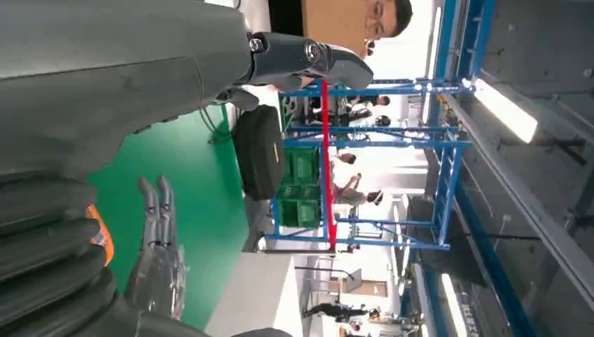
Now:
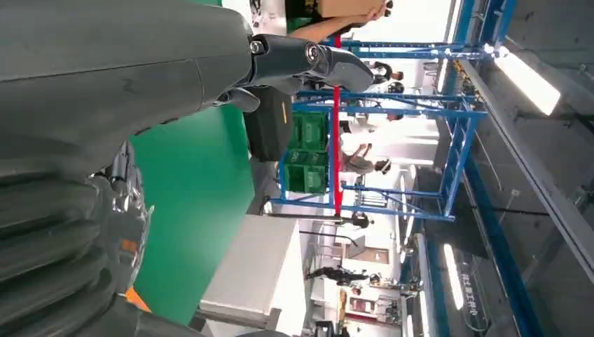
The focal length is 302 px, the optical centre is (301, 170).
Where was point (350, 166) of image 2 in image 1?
[343, 198]
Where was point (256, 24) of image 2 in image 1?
hidden
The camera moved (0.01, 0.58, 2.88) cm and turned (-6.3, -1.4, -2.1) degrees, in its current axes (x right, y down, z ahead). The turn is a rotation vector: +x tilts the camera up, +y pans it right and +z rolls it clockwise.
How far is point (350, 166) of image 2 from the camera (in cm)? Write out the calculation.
Same point in image 1: (343, 198)
Lens distortion: small
Without the rotation = (343, 198) rotated by (6.3, 1.4, 2.1) degrees = (350, 166)
Disparity in x = 350 - 350 = 0 px, too small to triangulate
Estimated depth ≈ 399.0 cm
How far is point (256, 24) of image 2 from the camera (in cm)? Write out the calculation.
Same point in image 1: hidden, so can't triangulate
Estimated depth ≈ 84.3 cm
